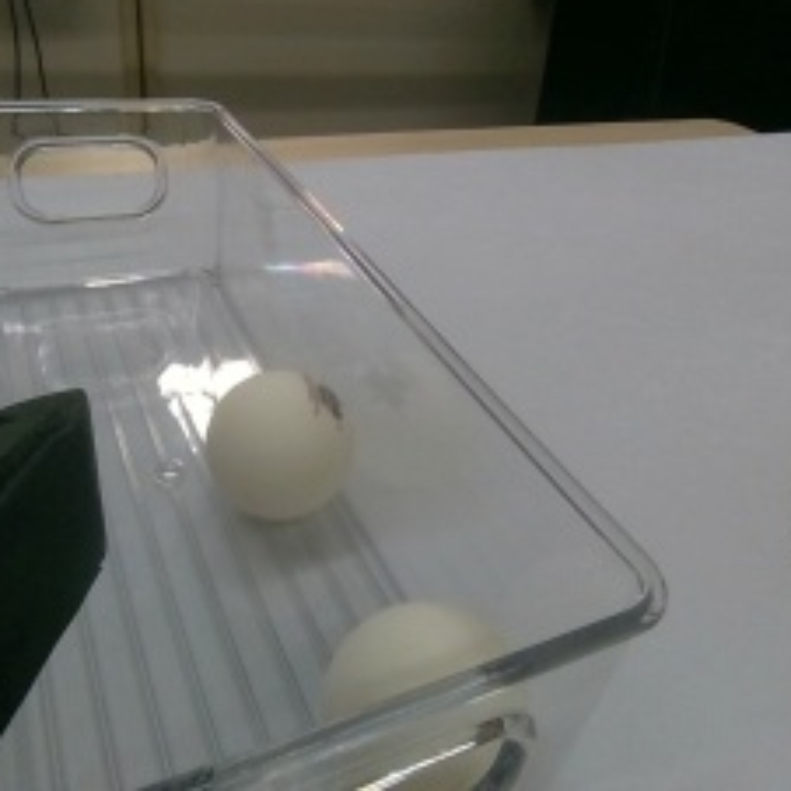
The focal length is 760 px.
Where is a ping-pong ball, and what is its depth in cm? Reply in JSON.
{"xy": [278, 439], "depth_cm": 18.9}
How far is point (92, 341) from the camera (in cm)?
28.0
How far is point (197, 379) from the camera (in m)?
0.267
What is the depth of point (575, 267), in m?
0.382
